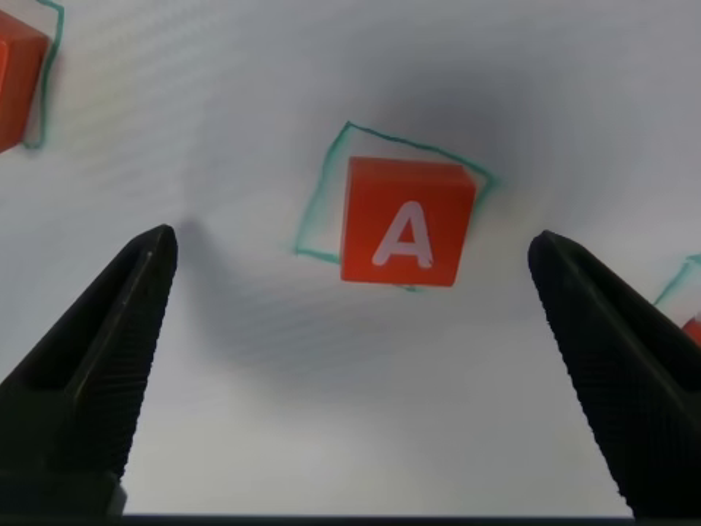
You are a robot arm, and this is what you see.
Taking 0.3 meters as the threshold, is the block at [403, 221] beyond it from the camera? Return a boolean.
Answer: False
Taking 0.2 meters as the threshold, is the point at [24, 174] beyond it from the camera? Return a boolean.
Answer: False
Taking 0.032 meters as the threshold, is the point at [24, 418] beyond it from the camera? Return a boolean.
Answer: True
Taking 0.06 meters as the threshold, is the point at [665, 195] beyond it from the camera? Return a boolean.
Answer: True
Taking 0.058 meters as the threshold, is the point at [8, 325] beyond it from the camera? Return a boolean.
Answer: True
Taking 0.09 meters as the threshold, is the point at [497, 104] beyond it from the camera? Return a boolean.
Answer: True
How far is the point at [332, 405] from me, looking through this camera? Roughly is fine. Answer in a sentence.
Answer: The image puts the point at [332, 405] at a depth of 0.16 meters.
Depth of the point at [519, 41] from the viewer? Roughly is fine. Answer in a sentence.
Answer: The point at [519, 41] lies at roughly 0.11 meters from the camera.
